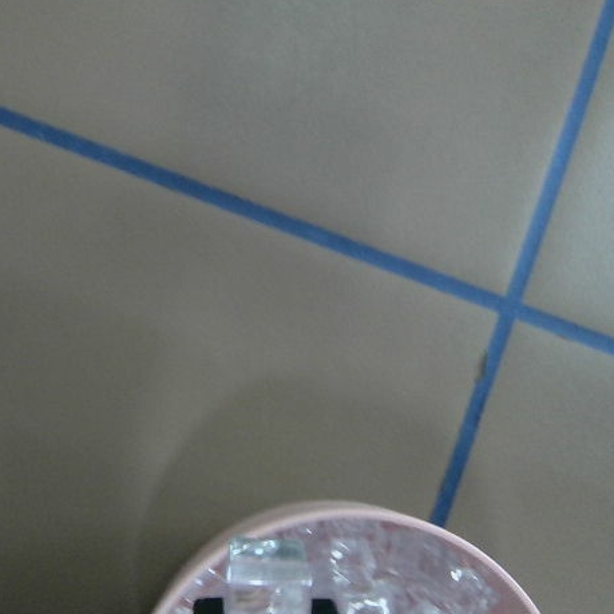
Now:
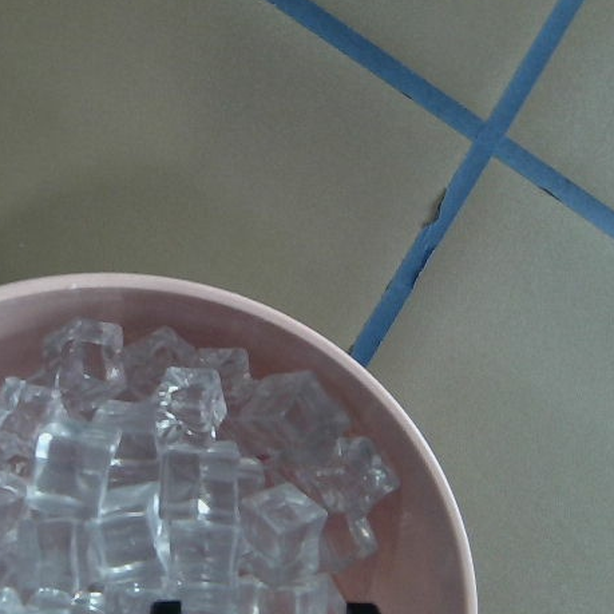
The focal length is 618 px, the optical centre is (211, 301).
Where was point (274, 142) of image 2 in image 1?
[357, 346]
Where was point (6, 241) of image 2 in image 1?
[189, 452]
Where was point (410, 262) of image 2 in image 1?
[471, 408]
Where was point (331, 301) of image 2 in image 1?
[419, 447]
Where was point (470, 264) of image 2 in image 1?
[515, 400]
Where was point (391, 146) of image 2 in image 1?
[440, 330]
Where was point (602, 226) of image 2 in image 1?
[610, 351]
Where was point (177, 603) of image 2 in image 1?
out of view
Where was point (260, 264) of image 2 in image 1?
[364, 431]
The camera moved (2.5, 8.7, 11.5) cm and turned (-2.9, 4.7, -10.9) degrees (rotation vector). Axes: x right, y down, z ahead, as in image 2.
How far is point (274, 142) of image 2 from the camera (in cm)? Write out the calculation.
Same point in image 1: (357, 346)
Lens distortion: small
With the camera's turn undone = (357, 346) rotated by (2.9, -4.7, 10.9) degrees = (296, 336)
Parallax in y = 336 - 142 = 194 px
Pixels from centre = 336 - 301 = 35 px
Depth = (focal length · move down - pixels from centre · move ahead) / parallax = (618 · 8.7 - 35 · 11.5) / 194 = (5376.6 - 402.5) / 194 = 4974.1 / 194 = 25.6 cm
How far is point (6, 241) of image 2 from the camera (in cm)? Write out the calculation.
Same point in image 1: (189, 452)
Lens distortion: small
With the camera's turn undone = (189, 452) rotated by (2.9, -4.7, 10.9) degrees = (114, 409)
Parallax in y = 409 - 241 = 168 px
Pixels from centre = 409 - 301 = 108 px
Depth = (focal length · move down - pixels from centre · move ahead) / parallax = (618 · 8.7 - 108 · 11.5) / 168 = (5376.6 - 1242) / 168 = 4134.6 / 168 = 24.6 cm
